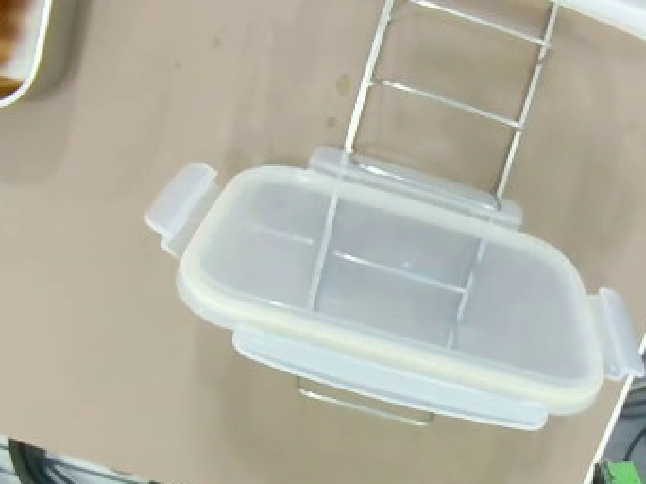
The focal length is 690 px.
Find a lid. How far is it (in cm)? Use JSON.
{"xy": [367, 290], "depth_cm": 28.2}
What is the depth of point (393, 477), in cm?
45.4
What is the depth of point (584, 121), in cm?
37.8
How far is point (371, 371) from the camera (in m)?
0.26
